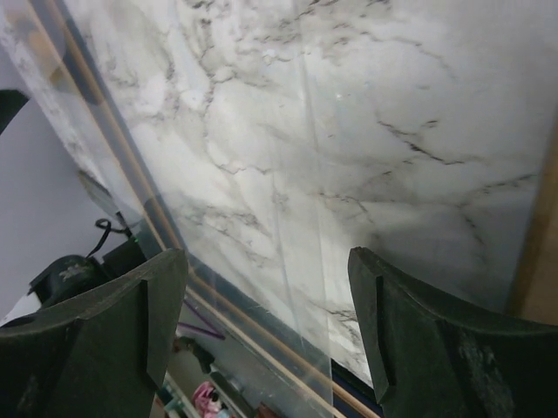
* **range to the surface at (x=20, y=244):** 65 centimeters.
* **camera distance difference the surface at (x=339, y=232) vs the surface at (x=405, y=112):** 6 centimeters.
* **camera-to-surface at (x=206, y=269) distance:** 37 centimeters.
